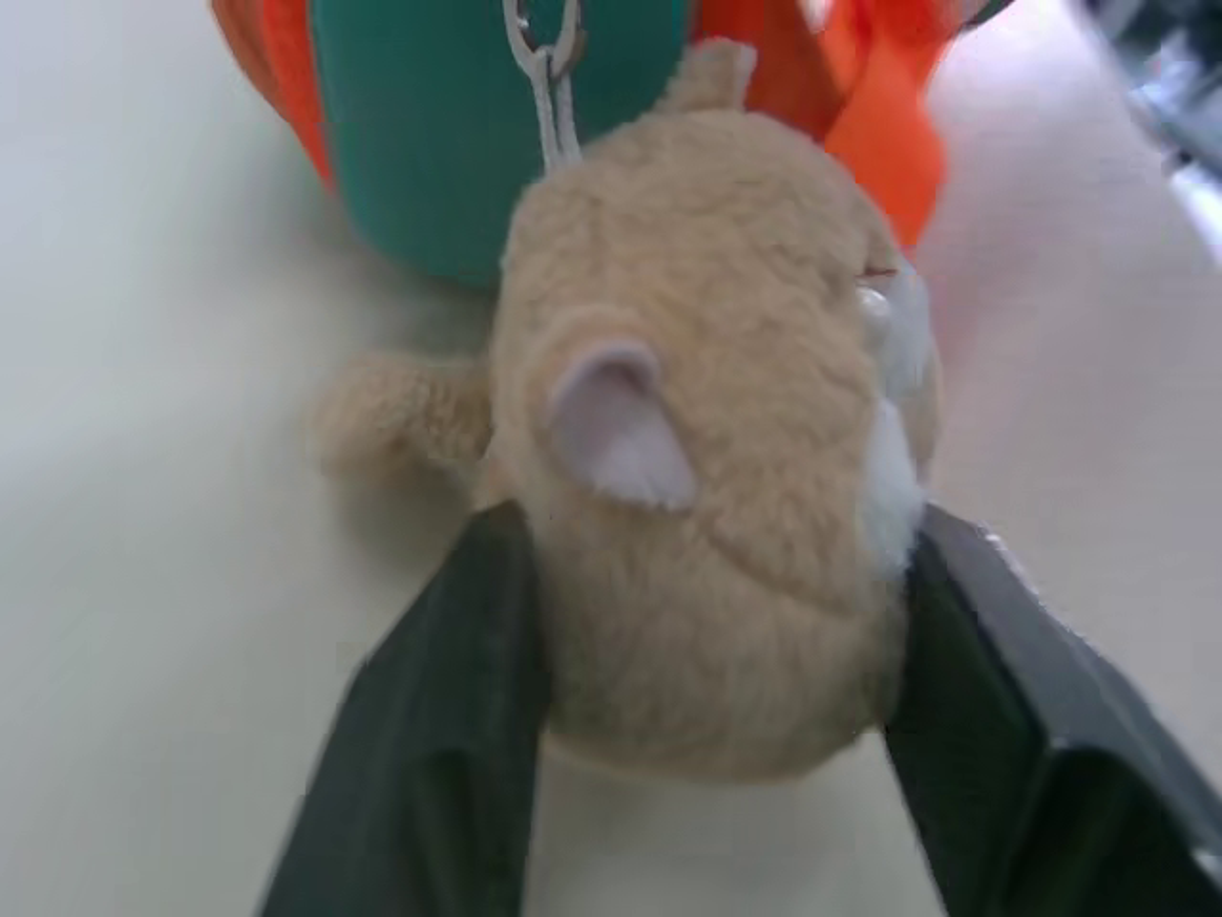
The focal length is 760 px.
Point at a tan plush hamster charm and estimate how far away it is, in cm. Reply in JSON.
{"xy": [737, 447], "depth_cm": 7.5}
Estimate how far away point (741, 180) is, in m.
0.085
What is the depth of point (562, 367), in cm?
7.5
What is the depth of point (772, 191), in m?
0.085
